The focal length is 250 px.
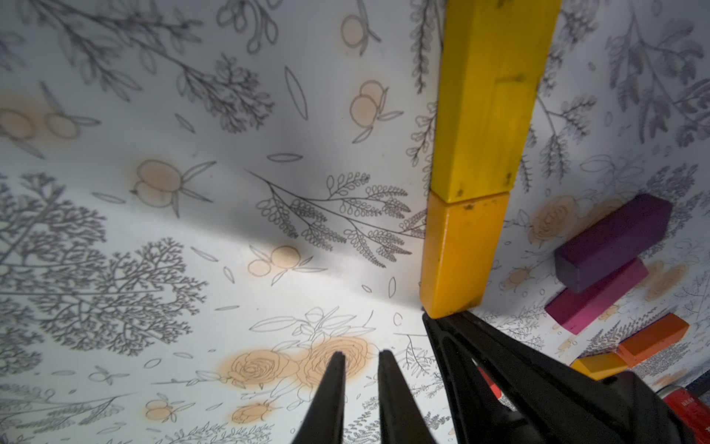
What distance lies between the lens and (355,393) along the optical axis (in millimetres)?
166

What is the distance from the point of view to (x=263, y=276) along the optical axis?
103mm

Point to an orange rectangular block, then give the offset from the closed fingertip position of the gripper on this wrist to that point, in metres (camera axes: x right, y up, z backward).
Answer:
(653, 337), offset (0.294, -0.059, -0.154)

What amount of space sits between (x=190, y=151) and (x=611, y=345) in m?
0.386

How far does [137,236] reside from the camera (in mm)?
82

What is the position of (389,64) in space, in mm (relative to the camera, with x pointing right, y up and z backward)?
(9, 45, -78)

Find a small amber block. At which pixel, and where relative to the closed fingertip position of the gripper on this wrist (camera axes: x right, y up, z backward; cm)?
(599, 365), offset (23.5, -8.2, -14.8)

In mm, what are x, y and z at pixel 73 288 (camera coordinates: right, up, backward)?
(-97, -21, -84)

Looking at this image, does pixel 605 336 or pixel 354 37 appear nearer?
pixel 354 37

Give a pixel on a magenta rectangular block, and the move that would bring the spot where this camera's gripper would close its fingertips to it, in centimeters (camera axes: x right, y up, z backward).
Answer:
(599,296), offset (15.6, 0.5, -6.6)

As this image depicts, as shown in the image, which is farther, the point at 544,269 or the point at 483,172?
the point at 544,269

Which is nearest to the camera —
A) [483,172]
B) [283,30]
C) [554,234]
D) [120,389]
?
[283,30]

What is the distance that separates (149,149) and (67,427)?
0.134 metres

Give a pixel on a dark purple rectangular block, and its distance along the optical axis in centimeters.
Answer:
[615,238], 13.8 centimeters

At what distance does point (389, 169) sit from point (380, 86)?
2.7cm

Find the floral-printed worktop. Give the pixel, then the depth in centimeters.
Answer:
(154, 230), 8.2 centimeters

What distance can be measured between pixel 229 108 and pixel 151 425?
6.10 inches

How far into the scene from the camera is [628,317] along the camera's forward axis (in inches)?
9.14

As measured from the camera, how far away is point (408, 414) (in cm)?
6.5

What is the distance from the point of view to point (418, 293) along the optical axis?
5.29 inches

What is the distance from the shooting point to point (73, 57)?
0.059m

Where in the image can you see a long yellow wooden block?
(488, 96)

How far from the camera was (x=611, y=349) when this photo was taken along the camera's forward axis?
261 millimetres
